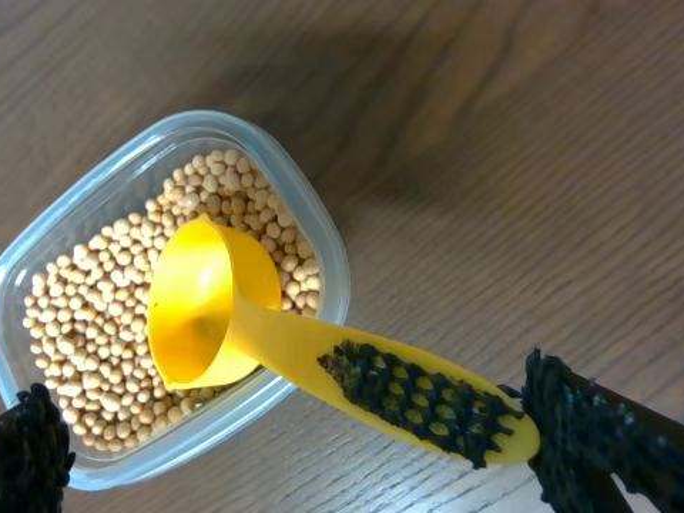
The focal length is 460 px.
1. What left/right and up/down correction puts the bowl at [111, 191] dead ahead of the jaws? Use mm.
Move 72 mm to the left and 13 mm up to align with the bowl.
2. Is the gripper to the left of the yellow scoop in the image? Yes or no?
No.
3. How far should the end effector advance along its axis to be level with the bowl? Use mm.
About 121 mm.
